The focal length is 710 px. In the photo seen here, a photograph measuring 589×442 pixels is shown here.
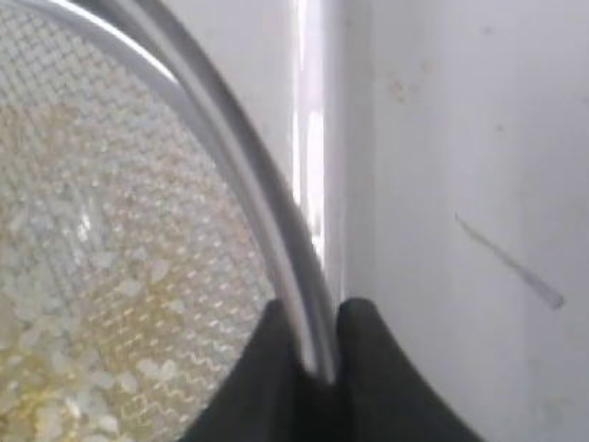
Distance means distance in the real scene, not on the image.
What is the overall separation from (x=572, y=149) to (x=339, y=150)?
0.064 m

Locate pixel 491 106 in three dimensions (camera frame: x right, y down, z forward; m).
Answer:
(0.056, -0.033, 0.202)

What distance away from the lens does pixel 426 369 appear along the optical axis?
0.653 feet

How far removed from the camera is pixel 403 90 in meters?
0.208

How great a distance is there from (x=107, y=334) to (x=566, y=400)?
120 millimetres

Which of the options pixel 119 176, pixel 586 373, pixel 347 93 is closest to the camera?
pixel 119 176

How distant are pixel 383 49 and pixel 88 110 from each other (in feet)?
0.321

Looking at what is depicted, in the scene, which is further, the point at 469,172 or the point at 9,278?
the point at 469,172

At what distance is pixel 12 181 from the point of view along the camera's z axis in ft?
0.503

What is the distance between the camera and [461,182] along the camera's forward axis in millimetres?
202

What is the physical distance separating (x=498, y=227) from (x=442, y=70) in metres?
0.048

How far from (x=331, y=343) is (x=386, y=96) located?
125mm

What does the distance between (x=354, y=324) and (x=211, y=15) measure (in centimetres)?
14.7

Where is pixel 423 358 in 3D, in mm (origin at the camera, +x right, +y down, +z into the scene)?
(36, 38, 199)

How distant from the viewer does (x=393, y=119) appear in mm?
208

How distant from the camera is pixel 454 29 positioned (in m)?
0.206

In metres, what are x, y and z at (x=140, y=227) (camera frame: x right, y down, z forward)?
(-0.032, 0.001, 0.150)

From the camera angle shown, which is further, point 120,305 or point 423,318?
point 423,318

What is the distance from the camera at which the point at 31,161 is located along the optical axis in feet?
0.498

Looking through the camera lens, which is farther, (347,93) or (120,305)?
(347,93)

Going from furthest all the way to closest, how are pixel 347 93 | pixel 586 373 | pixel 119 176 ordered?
pixel 347 93, pixel 586 373, pixel 119 176

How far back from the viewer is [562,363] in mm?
191

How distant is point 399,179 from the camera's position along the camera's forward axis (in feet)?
0.675
